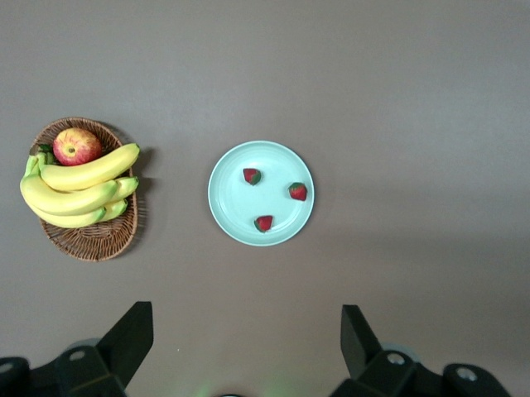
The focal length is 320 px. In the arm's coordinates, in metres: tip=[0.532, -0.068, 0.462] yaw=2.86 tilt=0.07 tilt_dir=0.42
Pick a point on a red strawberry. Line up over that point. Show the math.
Red strawberry: pixel (296, 189)
Going straight down, the gripper lands at: (275, 201)
Gap right in the picture ≈ 0.039 m
Gap up in the picture ≈ 0.026 m
Picture right, in the arm's axes = (cos(yaw), sin(yaw)) = (cos(2.86), sin(2.86)) = (-0.961, 0.278)
Picture up, in the arm's axes = (-sin(yaw), cos(yaw)) = (-0.278, -0.961)
Move = gap right × picture right + gap up × picture up = 0.039 × (-0.961, 0.278) + 0.026 × (-0.278, -0.961) = (-0.045, -0.014) m
New position = tip + move = (0.532, -0.068) + (-0.045, -0.014) = (0.487, -0.082) m
Distance to move = √((-0.045)² + (-0.014)²) = 0.047 m
Lined up before the move (within 0.02 m)? 0.047 ≥ 0.02, so no
